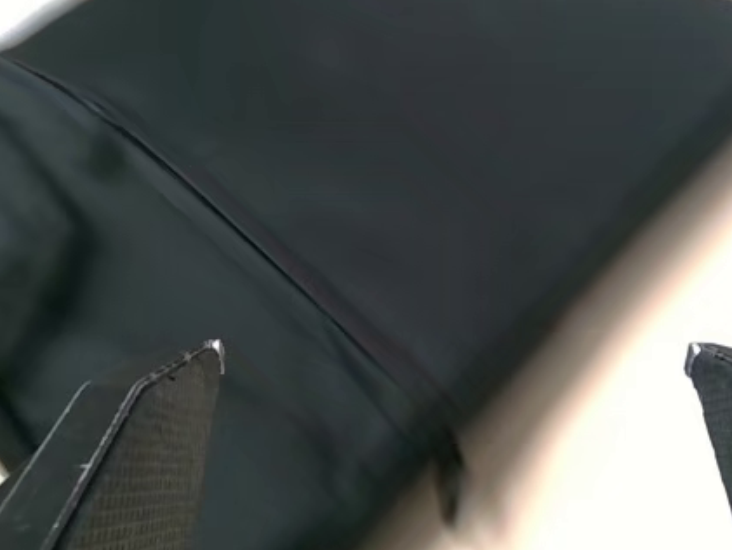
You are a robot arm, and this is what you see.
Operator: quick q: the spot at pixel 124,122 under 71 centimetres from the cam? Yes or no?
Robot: yes
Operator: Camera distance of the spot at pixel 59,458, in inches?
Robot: 2.7
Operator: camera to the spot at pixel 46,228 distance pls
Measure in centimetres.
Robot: 25.8
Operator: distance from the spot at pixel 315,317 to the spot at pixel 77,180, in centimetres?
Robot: 13.4
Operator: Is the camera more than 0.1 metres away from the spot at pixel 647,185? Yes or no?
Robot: yes
